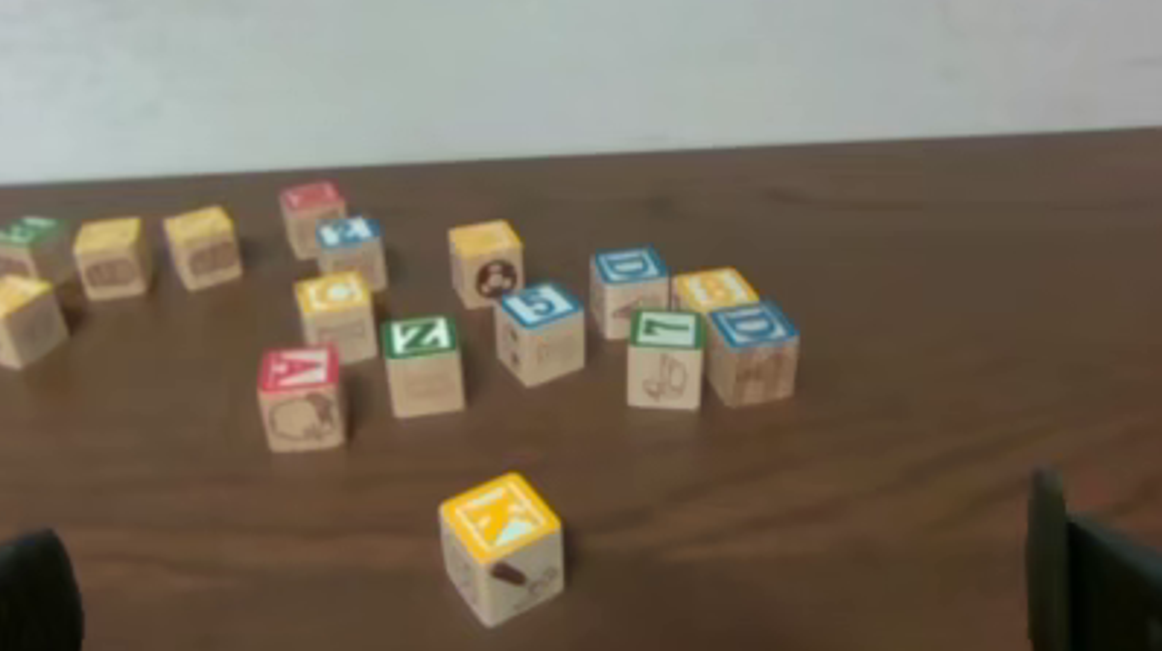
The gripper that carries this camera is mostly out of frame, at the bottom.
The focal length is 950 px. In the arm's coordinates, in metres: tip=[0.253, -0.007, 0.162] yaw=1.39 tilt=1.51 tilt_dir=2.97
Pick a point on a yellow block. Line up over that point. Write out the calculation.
Yellow block: pixel (500, 515)
Going straight down, the gripper lands: below the image
Offset right in the image ~ -0.022 m
Offset up in the image ~ 0.164 m
Image right, in the arm's axes = (cos(yaw), sin(yaw)) = (cos(1.39), sin(1.39)) = (0.180, 0.984)
Image up, in the arm's axes = (-sin(yaw), cos(yaw)) = (-0.984, 0.180)
Move = offset right * image right + offset up * image up = -0.022 * (0.180, 0.984) + 0.164 * (-0.984, 0.180) = (-0.165, 0.008) m
New position = tip + move = (0.253, -0.007) + (-0.165, 0.008) = (0.088, 0.001) m
Distance to move = sqrt((-0.165)**2 + 0.008**2) = 0.165 m
Already lined up (within 0.02 m)? 0.165 >= 0.02, so no
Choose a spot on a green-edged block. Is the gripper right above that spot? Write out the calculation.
Green-edged block: pixel (416, 337)
Going straight down, the gripper lands: below the image
Offset right in the image ~ -0.061 m
Offset up in the image ~ 0.267 m
Image right, in the arm's axes = (cos(yaw), sin(yaw)) = (cos(1.39), sin(1.39)) = (0.180, 0.984)
Image up, in the arm's axes = (-sin(yaw), cos(yaw)) = (-0.984, 0.180)
Move = offset right * image right + offset up * image up = -0.061 * (0.180, 0.984) + 0.267 * (-0.984, 0.180) = (-0.274, -0.012) m
New position = tip + move = (0.253, -0.007) + (-0.274, -0.012) = (-0.021, -0.019) m
Distance to move = sqrt((-0.274)**2 + (-0.012)**2) = 0.274 m
Lined up (within 0.02 m)? 0.274 >= 0.02, so no
